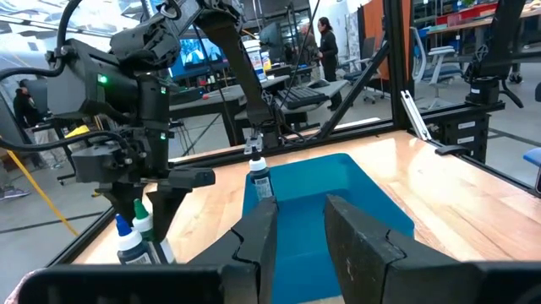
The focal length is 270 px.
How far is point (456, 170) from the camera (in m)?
0.48
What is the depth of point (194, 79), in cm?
133.1
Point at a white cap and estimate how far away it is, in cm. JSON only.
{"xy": [128, 241], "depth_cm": 31.1}
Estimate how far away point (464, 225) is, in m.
0.34
